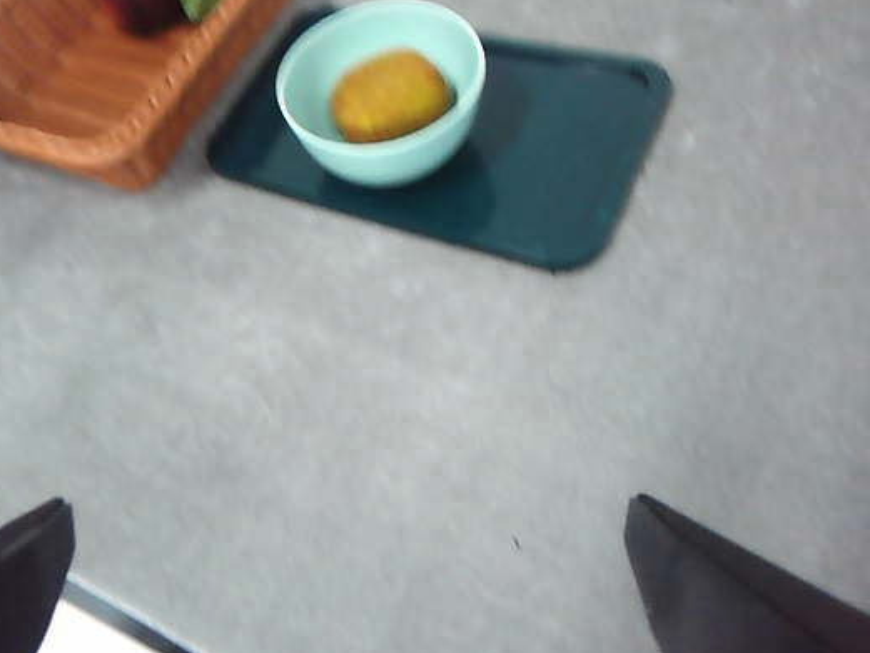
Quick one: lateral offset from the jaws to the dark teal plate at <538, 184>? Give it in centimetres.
Right by 11.1 centimetres
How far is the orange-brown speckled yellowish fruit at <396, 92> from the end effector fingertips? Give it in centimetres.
~36.6 centimetres
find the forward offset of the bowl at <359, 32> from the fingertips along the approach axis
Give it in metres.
~0.405 metres
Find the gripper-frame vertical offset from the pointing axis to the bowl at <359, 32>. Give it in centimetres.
Up by 8.1 centimetres
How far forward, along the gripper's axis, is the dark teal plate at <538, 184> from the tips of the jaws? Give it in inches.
~13.4 inches
